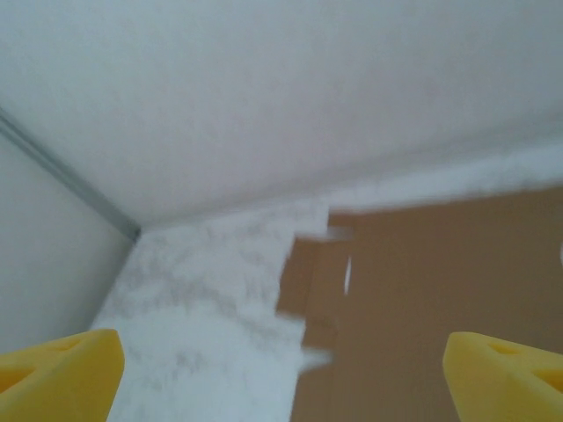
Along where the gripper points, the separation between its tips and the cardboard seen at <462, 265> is 33 cm.
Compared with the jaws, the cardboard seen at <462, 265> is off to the right.
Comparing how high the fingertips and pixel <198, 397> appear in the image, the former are higher.
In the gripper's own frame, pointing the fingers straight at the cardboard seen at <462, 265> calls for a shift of 24 cm to the right and 19 cm down.
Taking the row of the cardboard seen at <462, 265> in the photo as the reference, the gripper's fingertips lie below it.
